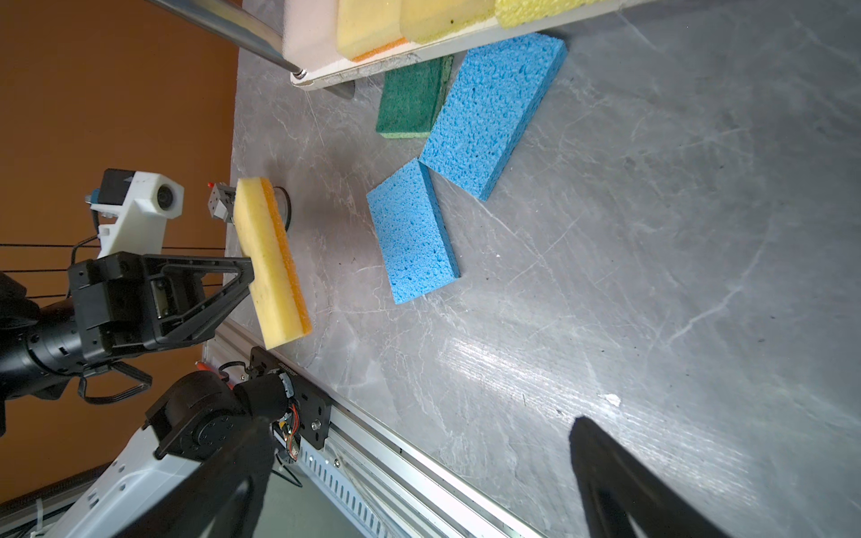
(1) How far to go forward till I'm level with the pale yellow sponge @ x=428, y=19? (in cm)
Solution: 18.9
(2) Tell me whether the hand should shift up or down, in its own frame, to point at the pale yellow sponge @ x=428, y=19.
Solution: up
